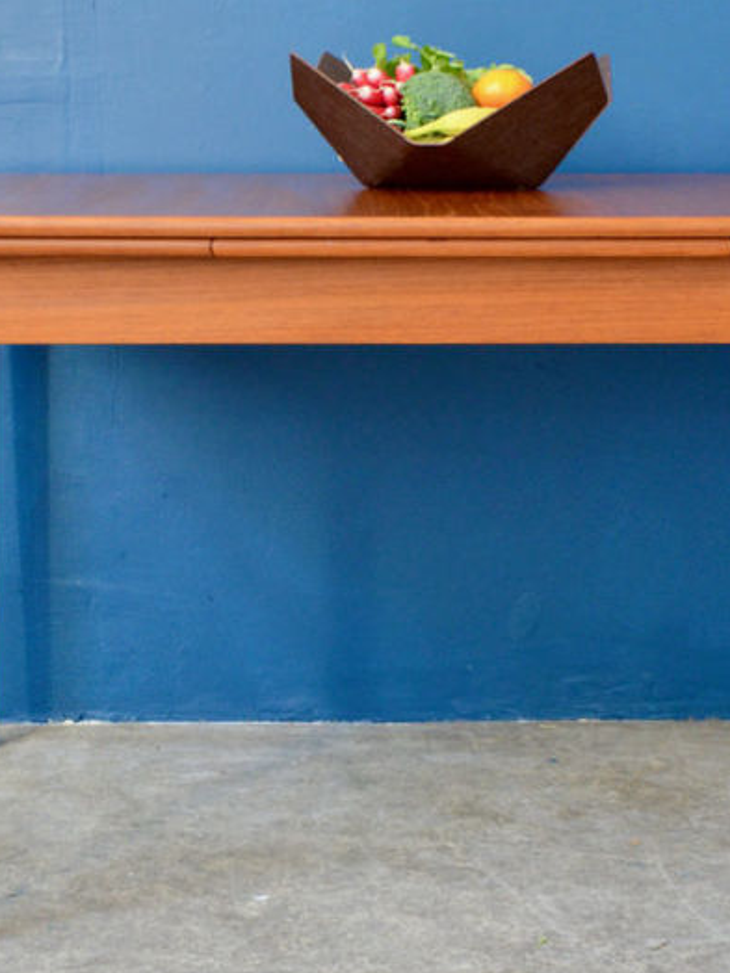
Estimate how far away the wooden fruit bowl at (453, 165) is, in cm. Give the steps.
Edges: (293, 98), (610, 98)
Physical size ≈ 35.5 cm
Size in the image = 610 - 293 = 317 px
Focal length ≈ 2160 px
Distance from the camera = focal length · physical size / size in the image = 2160 · 35.5 / 317 = 241.9 cm
